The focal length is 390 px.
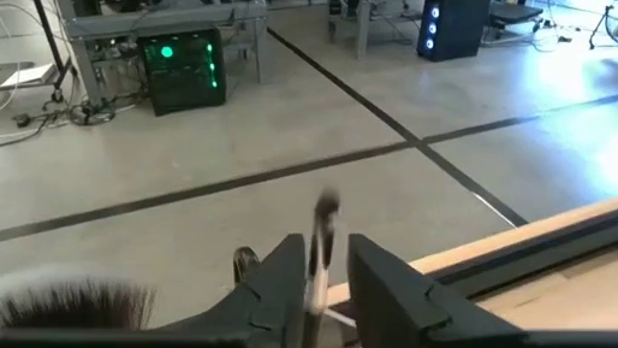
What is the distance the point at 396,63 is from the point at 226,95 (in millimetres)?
1418

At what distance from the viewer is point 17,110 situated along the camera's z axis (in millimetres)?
2500

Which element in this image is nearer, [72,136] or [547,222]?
[547,222]

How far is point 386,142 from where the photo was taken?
2143 mm

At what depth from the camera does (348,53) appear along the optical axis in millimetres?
3429

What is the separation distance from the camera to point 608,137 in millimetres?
2176

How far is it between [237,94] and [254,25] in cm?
50.2

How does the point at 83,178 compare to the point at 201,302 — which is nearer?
the point at 201,302

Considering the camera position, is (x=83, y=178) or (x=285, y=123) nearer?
(x=83, y=178)

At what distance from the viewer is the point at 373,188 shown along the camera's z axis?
5.883 ft

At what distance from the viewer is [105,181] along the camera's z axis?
1.842m

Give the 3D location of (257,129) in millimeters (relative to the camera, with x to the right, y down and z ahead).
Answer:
(-300, -258, 2271)

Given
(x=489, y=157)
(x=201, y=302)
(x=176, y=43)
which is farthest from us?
(x=176, y=43)

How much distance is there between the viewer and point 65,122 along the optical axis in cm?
236.1

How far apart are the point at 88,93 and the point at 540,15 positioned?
3.695 metres

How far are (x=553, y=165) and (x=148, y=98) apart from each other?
2.447 m

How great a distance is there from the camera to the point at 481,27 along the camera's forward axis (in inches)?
124.91

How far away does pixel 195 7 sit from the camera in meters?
2.420

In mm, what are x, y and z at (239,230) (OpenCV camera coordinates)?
(-279, 228, 1554)

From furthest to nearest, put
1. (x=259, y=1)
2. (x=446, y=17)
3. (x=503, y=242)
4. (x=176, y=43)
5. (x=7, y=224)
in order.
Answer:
1. (x=446, y=17)
2. (x=259, y=1)
3. (x=176, y=43)
4. (x=7, y=224)
5. (x=503, y=242)

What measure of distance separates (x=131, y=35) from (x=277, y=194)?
1405 mm

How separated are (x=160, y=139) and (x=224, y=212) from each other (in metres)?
0.812

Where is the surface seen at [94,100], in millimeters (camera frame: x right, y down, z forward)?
(-1413, -483, 2506)
